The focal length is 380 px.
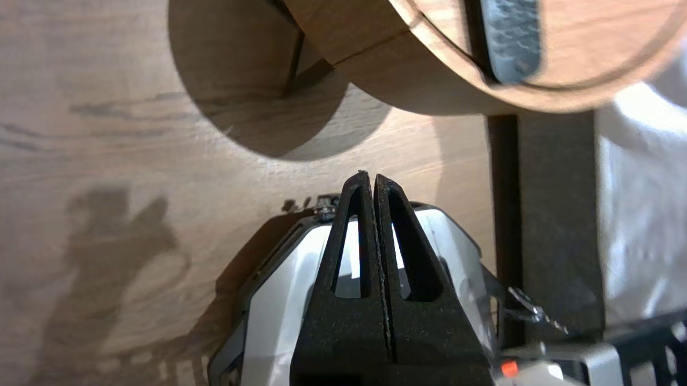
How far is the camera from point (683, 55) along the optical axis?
0.548 m

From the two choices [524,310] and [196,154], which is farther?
[196,154]

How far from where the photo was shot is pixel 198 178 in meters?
0.774

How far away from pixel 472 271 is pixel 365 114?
0.422m

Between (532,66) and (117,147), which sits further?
(117,147)

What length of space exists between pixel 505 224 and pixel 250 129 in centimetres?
74.7

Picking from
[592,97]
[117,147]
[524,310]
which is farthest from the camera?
[117,147]

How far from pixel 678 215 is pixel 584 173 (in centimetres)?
16.6

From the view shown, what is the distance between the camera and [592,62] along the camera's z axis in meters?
0.310

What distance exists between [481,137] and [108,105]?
34.22 inches

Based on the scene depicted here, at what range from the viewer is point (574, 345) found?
18.86 inches

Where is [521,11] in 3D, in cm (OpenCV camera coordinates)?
(11.6, -11.8, 24.6)

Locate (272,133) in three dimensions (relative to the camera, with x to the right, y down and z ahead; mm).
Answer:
(-152, -128, 816)

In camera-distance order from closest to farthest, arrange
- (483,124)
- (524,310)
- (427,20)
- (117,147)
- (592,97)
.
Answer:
1. (427,20)
2. (592,97)
3. (524,310)
4. (117,147)
5. (483,124)

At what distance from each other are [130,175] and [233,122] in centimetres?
22.3

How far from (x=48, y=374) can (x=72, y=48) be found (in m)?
0.625

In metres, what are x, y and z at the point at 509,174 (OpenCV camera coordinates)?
(0.467, -0.052, 1.064)

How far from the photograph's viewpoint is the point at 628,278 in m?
0.696

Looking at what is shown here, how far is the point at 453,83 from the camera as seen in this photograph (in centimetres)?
27.4

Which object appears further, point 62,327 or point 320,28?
point 62,327

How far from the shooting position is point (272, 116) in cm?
81.3

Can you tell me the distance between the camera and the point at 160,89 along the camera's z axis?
733 mm

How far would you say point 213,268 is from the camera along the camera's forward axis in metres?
0.807
